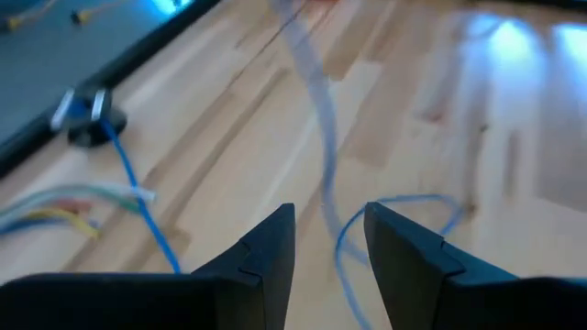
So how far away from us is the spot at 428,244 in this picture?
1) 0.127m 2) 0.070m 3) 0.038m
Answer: 2)
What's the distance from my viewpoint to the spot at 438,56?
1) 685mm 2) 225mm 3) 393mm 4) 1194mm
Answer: 3)
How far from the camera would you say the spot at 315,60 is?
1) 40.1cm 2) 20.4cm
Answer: 1)
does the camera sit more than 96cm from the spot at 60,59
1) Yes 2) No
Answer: 1)
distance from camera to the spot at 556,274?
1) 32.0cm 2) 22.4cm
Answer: 2)
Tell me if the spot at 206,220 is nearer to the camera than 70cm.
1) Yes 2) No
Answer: 1)
